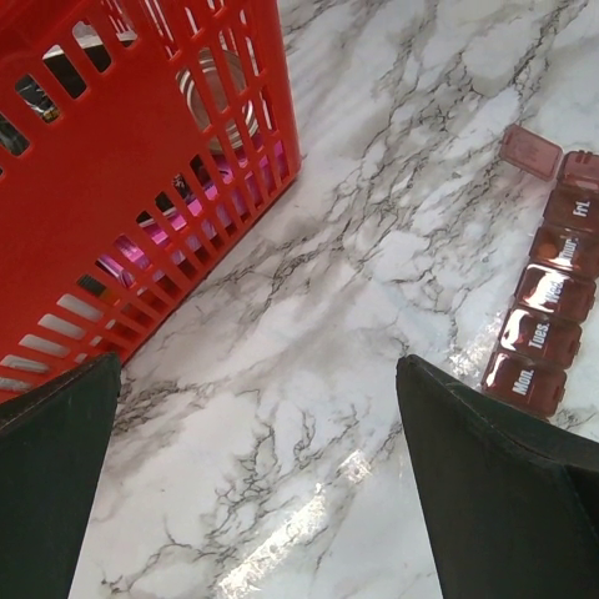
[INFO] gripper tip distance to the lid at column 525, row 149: 25.7 cm
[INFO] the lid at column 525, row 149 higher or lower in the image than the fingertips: higher
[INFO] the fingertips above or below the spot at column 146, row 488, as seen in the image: above
